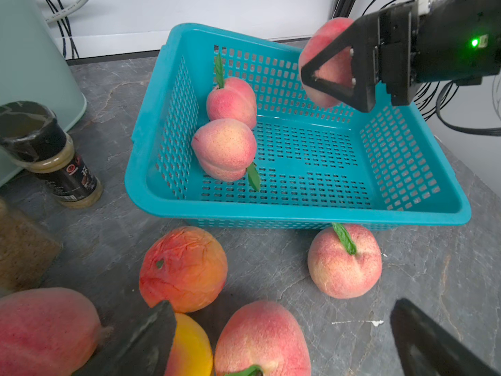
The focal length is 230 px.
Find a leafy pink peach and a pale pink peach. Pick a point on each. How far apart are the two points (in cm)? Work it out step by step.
Leafy pink peach: pixel (345, 261), depth ≈ 22.9 cm
Pale pink peach: pixel (263, 341), depth ≈ 17.2 cm
Gap across the image ≈ 8.6 cm
Depth gap = 22.9 − 17.2 = 5.7 cm
Total distance = √(gap across the image² + depth gap²) = √(8.6² + 5.7²) = 10.3 cm
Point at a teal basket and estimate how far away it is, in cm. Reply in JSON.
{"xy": [297, 217], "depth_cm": 19.4}
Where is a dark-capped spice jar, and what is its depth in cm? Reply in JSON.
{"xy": [46, 153], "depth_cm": 18.4}
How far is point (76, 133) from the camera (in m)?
0.293
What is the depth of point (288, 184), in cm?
33.9
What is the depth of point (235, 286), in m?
0.251
